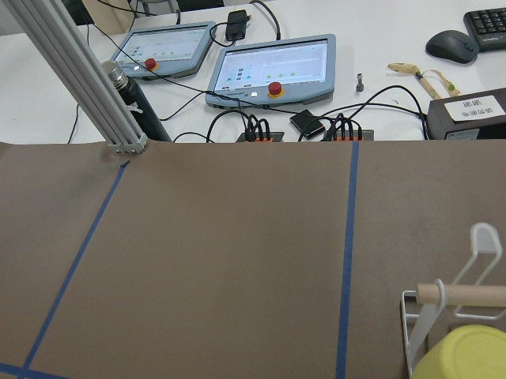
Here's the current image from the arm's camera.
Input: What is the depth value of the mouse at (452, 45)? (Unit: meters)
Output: ~0.771 m
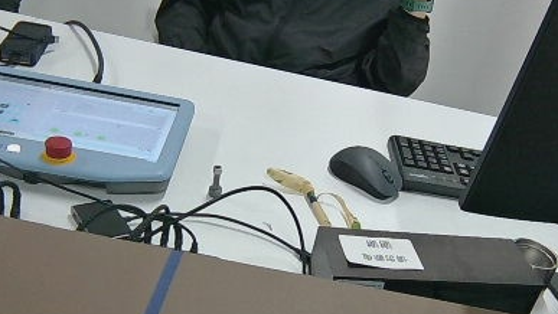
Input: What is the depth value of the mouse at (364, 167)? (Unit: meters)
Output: ~0.896 m
